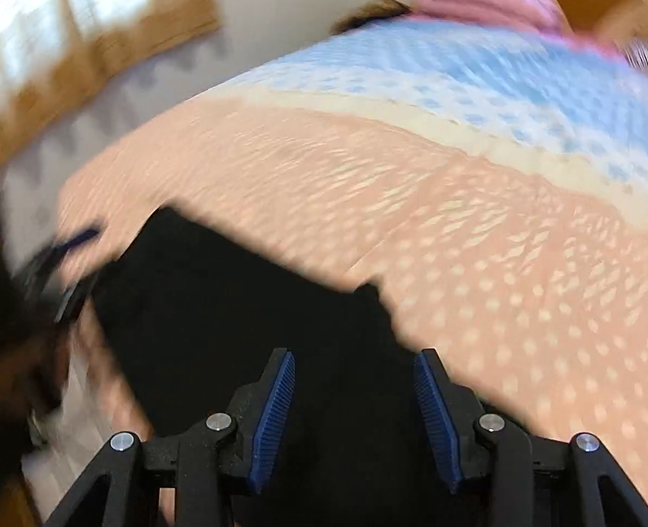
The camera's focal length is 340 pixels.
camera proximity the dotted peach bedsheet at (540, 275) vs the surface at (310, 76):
dotted peach bedsheet at (540, 275)
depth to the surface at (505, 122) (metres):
0.413
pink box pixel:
No pink box visible
